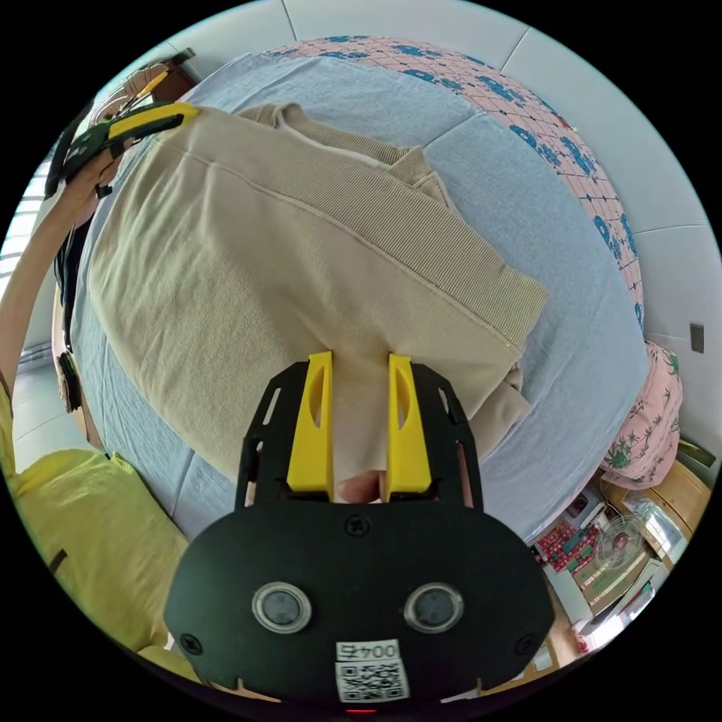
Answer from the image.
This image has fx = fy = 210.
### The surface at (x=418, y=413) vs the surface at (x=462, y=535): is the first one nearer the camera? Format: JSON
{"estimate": false}

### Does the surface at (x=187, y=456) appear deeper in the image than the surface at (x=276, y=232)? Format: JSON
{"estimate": true}

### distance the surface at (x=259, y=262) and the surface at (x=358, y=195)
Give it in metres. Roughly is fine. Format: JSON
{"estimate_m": 0.09}

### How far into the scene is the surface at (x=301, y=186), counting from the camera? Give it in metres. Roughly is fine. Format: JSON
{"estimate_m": 0.12}

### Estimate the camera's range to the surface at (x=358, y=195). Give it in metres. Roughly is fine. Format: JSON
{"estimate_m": 0.12}

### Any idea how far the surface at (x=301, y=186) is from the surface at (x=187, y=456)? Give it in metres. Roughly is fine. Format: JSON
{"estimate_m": 0.33}

